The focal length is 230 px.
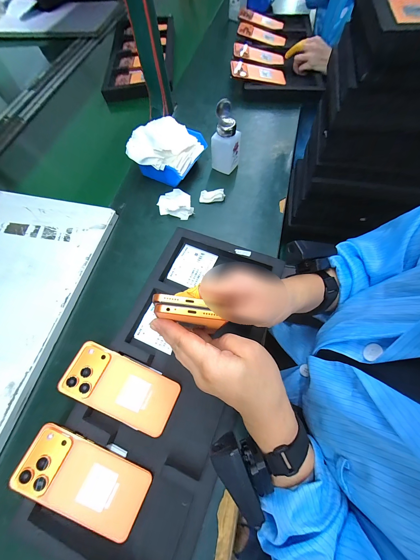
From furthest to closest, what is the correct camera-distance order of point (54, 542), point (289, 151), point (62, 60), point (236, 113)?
point (62, 60), point (236, 113), point (289, 151), point (54, 542)

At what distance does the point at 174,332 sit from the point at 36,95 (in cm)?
97.6

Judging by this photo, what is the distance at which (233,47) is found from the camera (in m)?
0.68

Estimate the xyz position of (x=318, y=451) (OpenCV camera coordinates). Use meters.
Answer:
(0.120, 0.191, 0.250)

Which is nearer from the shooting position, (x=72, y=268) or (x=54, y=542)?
(x=54, y=542)

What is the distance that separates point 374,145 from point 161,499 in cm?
63.5

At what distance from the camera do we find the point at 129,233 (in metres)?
0.49

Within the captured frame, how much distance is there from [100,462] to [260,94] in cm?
91.0

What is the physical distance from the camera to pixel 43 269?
0.44 metres

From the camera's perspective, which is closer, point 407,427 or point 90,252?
point 407,427

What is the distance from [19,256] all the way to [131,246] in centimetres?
22.2

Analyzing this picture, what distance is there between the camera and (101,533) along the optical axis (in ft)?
0.91

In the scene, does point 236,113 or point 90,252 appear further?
point 236,113

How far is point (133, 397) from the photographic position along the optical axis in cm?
33.1

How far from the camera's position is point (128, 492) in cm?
29.4

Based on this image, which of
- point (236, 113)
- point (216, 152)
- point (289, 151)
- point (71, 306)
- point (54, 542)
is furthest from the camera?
point (236, 113)

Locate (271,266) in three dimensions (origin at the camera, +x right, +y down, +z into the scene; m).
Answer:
(0.113, -0.025, 0.411)

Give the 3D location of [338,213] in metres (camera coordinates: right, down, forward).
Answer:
(0.311, -0.162, 0.545)

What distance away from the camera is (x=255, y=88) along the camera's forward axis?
65.2 centimetres

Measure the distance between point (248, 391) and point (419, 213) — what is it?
29.7cm

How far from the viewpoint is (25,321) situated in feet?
1.31

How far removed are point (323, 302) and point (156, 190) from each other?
0.43m

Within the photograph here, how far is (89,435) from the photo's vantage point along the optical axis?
1.022ft
